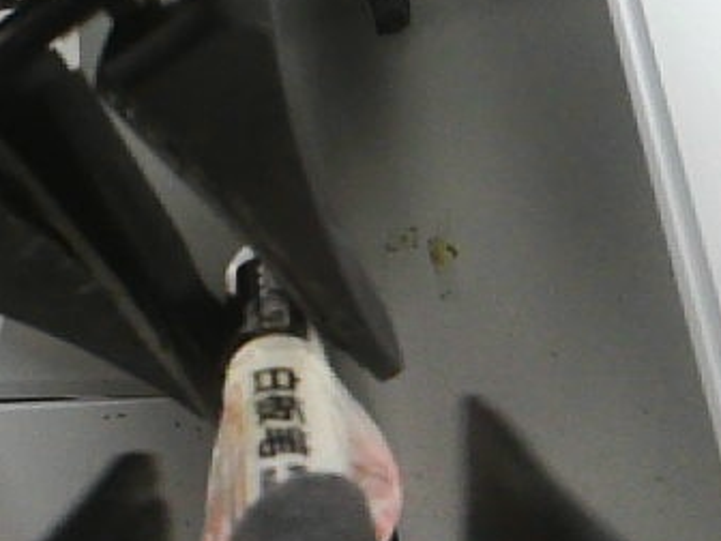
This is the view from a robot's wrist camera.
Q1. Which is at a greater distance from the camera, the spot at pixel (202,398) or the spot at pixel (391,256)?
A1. The spot at pixel (391,256)

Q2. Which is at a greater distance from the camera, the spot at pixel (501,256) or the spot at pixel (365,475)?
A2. The spot at pixel (501,256)

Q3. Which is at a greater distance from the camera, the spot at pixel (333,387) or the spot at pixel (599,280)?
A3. The spot at pixel (599,280)

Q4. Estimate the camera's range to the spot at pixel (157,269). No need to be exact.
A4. 16 centimeters

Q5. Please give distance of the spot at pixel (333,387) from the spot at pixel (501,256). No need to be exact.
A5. 99 centimeters

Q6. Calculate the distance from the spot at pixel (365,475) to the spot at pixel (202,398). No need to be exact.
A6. 5 centimeters

